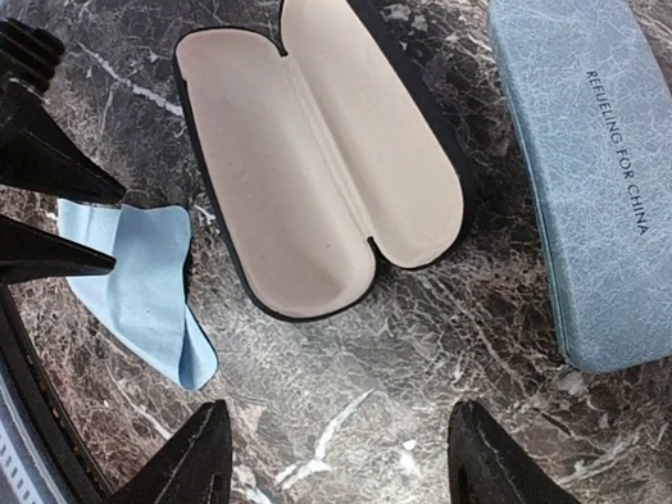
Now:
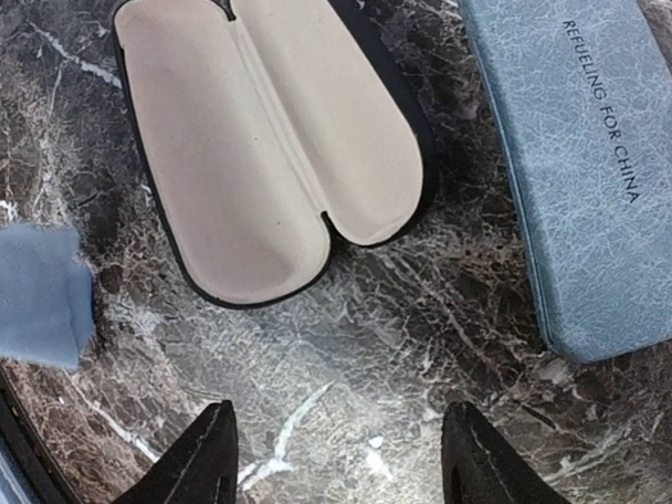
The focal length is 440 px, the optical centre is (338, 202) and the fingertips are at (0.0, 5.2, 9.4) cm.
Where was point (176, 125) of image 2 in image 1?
[237, 153]
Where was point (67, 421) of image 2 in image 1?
[110, 423]
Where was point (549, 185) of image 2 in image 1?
[570, 219]
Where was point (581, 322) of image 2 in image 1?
[595, 338]
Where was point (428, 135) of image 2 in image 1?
[466, 170]
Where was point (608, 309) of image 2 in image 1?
[618, 327]
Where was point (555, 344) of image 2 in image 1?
[572, 357]
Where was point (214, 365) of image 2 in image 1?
[262, 373]
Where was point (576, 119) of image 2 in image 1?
[595, 161]
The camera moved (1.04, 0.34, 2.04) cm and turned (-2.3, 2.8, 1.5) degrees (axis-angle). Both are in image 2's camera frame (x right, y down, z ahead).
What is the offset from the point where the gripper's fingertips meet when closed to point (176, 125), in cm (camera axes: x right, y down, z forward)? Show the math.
Same point in image 1: (237, 153)
Lens distortion: too large to triangulate
Depth: about 16.5 cm
Right of the camera: about -6.4 cm
Down from the camera: about -3.1 cm
Offset = (right, down, depth) - fingertips = (-6.4, -3.1, 16.5) - (0.0, 5.2, 9.4) = (-6.4, -8.3, 7.1) cm
Between the fingers? no
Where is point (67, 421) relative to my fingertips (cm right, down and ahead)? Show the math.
Same point in image 1: (110, 423)
Lens distortion: too large to triangulate
Depth: about 20.3 cm
Right of the camera: about -15.9 cm
Down from the camera: about 12.9 cm
Offset = (right, down, depth) - fingertips = (-15.9, 12.9, 20.3) - (0.0, 5.2, 9.4) = (-15.9, 7.7, 10.9) cm
Between the fingers? no
